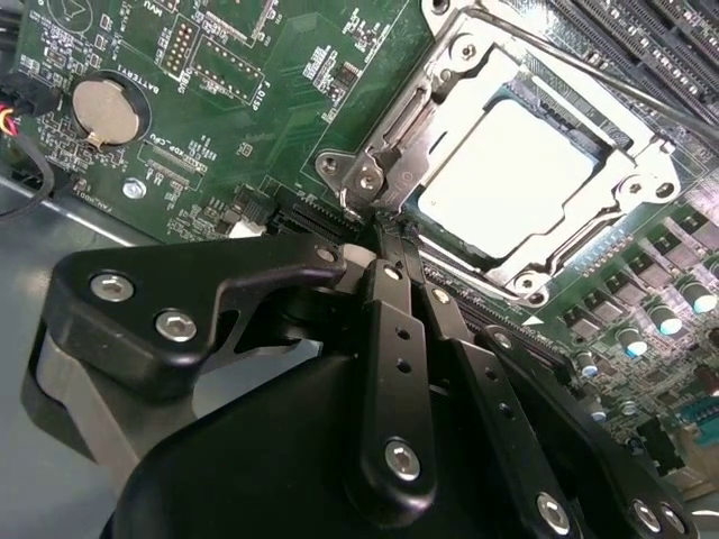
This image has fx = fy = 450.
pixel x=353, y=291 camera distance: 4 inches
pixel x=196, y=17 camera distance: 5 inches
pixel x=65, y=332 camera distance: 3 inches
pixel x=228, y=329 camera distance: 4 inches
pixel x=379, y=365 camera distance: 3 inches
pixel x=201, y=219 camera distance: 6 inches
